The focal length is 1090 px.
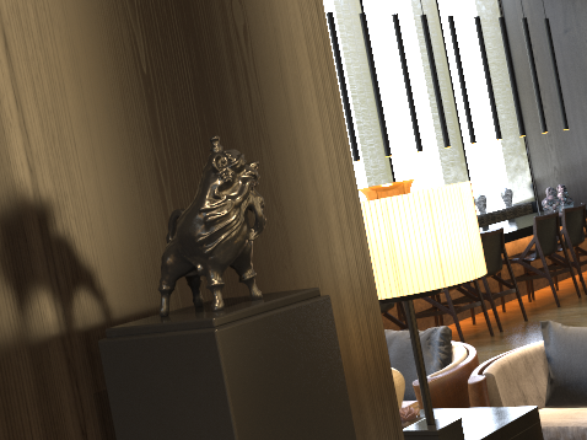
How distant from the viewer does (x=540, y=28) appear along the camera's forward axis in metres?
13.4

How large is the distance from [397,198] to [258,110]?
438mm

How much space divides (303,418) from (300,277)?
1.66 feet

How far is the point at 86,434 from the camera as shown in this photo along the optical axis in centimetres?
159

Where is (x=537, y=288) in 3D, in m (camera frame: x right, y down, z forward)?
(2.49, 0.70, 10.99)

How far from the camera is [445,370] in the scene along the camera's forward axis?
4411mm

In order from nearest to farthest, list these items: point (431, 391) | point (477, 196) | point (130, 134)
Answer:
point (130, 134)
point (431, 391)
point (477, 196)

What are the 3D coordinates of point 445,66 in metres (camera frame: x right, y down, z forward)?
(1.76, -1.78, 12.54)

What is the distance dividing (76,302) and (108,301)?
0.19 ft

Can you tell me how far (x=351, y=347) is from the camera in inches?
81.3

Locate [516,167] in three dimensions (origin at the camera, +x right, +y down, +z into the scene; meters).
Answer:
(2.80, -0.66, 13.55)

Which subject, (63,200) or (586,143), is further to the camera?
(586,143)

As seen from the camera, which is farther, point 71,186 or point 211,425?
point 71,186

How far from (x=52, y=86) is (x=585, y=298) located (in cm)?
875

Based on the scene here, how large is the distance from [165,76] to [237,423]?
2.11 feet

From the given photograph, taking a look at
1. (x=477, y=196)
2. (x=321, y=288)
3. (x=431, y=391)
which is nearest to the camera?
(x=321, y=288)

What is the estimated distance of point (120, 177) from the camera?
5.56 ft

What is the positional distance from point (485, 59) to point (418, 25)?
162 cm

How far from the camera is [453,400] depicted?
4.34 m

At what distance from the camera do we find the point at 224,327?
1.41 meters

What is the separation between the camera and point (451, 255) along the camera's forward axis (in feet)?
7.49

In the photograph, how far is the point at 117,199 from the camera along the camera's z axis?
1.68m

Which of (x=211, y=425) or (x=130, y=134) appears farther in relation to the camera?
(x=130, y=134)
